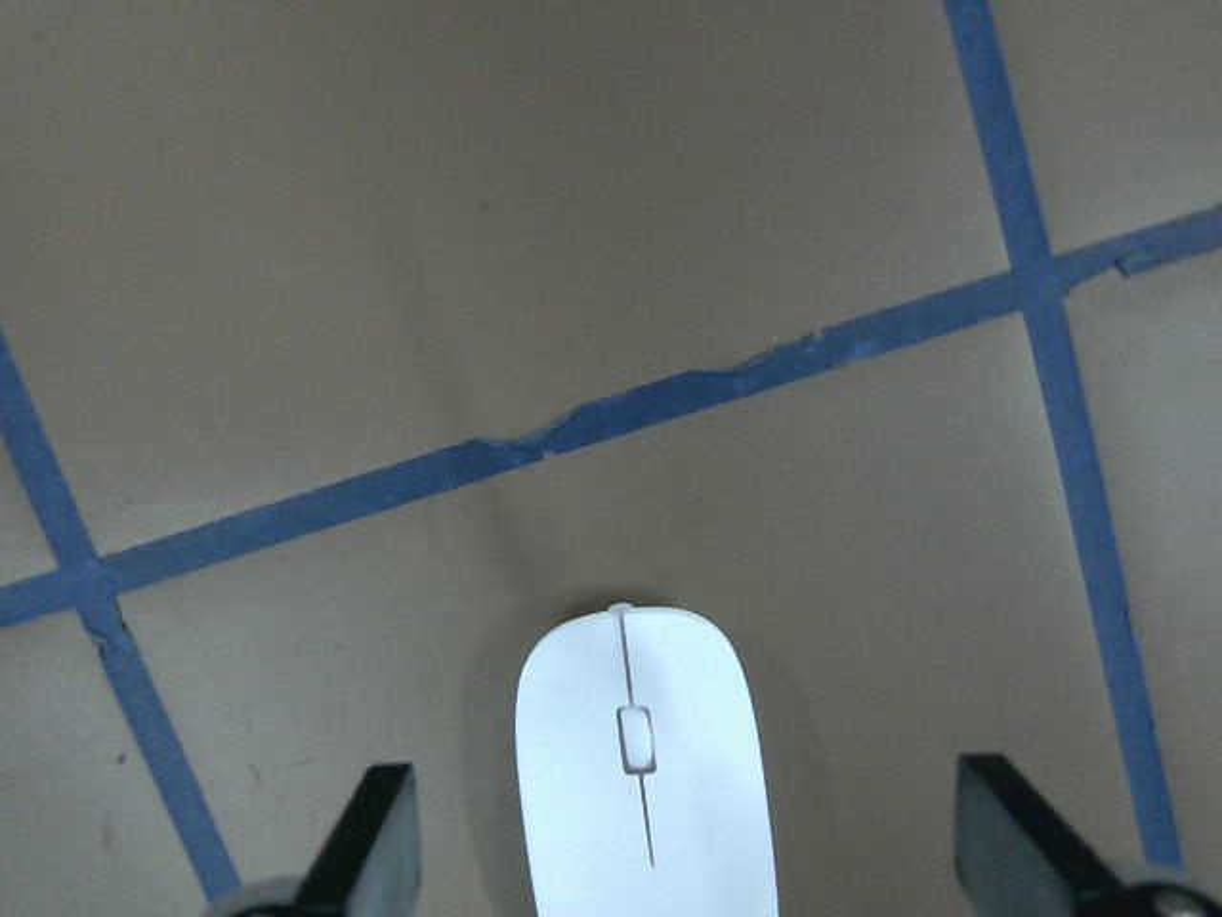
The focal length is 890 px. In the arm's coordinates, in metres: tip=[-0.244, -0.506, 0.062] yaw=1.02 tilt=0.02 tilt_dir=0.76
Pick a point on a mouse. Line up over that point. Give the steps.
Mouse: at (642, 791)
Going straight down, the gripper lands at: (662, 686)
Error right in the picture ≈ -0.006 m
Error up in the picture ≈ -0.024 m
Picture right, in the arm's axes = (cos(yaw), sin(yaw)) = (cos(1.02), sin(1.02)) = (0.523, 0.852)
Picture up, in the arm's axes = (-sin(yaw), cos(yaw)) = (-0.852, 0.523)
Move = error right × picture right + error up × picture up = -0.006 × (0.523, 0.852) + (-0.024) × (-0.852, 0.523) = (0.017, -0.018) m
Goal = tip + move = (-0.244, -0.506) + (0.017, -0.018) = (-0.227, -0.524) m
Length of the move = √(0.017² + (-0.018)²) = 0.025 m
Lined up before moving (within 0.02 m)? 0.025 ≥ 0.02, so no
